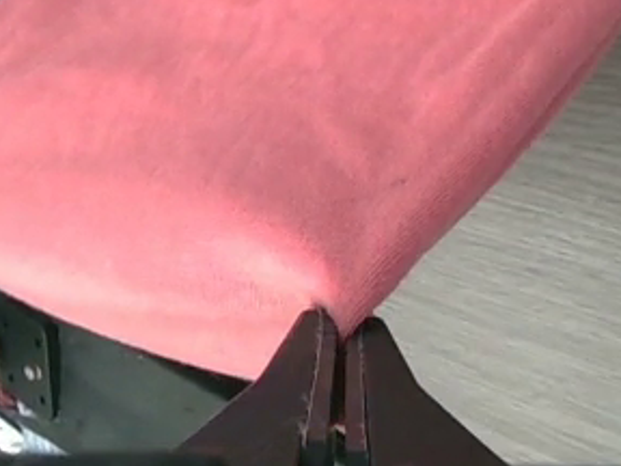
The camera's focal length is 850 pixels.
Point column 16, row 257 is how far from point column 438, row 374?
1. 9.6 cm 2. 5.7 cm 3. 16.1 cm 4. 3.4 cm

3

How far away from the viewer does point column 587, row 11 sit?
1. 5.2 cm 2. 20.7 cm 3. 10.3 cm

2

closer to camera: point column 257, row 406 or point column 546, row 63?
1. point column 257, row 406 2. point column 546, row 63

1

